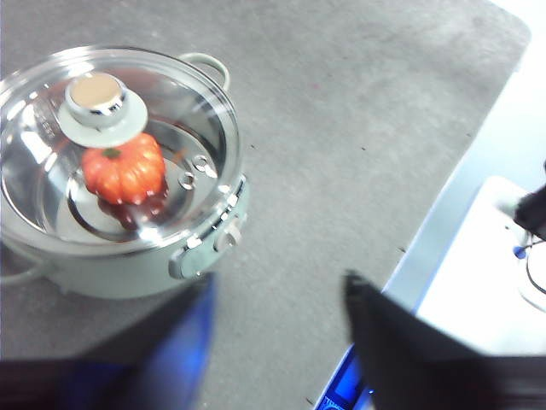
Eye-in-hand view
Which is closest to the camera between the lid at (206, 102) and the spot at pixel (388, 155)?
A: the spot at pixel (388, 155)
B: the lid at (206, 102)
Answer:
B
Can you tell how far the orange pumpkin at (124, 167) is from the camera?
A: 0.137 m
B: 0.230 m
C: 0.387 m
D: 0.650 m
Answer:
C
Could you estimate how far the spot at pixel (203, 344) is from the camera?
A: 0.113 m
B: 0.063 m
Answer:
A
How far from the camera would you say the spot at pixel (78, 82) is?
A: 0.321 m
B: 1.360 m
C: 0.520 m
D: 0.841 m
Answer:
A
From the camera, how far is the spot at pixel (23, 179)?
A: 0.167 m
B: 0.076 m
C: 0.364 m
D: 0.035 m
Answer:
C
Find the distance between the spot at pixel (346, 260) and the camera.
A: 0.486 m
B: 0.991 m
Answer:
A
